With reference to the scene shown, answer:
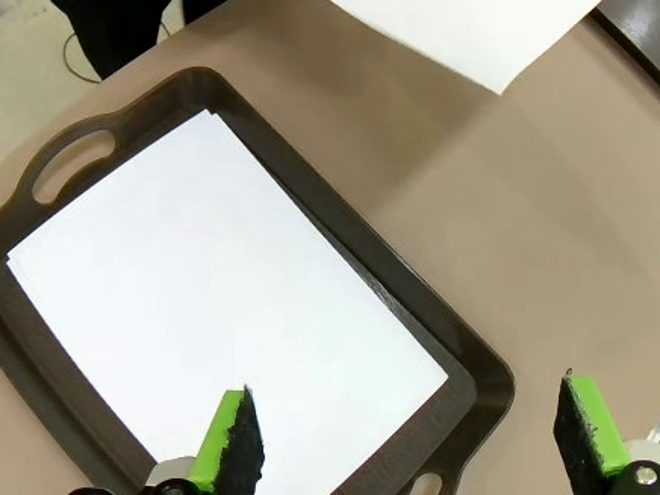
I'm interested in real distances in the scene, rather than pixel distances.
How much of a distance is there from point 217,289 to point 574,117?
412mm

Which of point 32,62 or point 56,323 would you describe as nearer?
point 56,323

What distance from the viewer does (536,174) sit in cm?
50.8

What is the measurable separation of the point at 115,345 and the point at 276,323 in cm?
12.7

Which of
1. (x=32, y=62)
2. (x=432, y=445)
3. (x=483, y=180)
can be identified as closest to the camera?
(x=432, y=445)

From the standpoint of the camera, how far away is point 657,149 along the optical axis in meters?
0.555

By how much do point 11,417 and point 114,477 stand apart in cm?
9.5

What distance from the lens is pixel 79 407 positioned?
37.5 cm

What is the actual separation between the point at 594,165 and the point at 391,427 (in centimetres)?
34.6

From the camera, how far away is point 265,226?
0.440 m

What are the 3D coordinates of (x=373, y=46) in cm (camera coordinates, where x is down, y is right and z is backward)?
(-20.0, 4.0, -51.6)

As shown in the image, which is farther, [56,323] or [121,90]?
[121,90]

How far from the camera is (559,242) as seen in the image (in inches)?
19.28

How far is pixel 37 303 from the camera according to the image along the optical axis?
390mm

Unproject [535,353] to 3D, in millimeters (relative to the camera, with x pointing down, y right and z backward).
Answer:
(95, 181, -454)

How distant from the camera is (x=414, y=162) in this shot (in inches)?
19.10

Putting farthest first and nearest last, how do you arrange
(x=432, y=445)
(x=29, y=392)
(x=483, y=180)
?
(x=483, y=180) > (x=432, y=445) > (x=29, y=392)

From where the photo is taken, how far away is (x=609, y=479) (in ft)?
0.303

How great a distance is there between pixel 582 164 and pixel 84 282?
0.486m

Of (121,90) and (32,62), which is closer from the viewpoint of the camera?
(121,90)

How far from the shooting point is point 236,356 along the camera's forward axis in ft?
1.335

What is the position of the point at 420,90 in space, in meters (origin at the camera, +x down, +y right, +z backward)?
(-0.154, 0.086, -0.511)

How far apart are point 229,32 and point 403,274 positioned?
283 millimetres
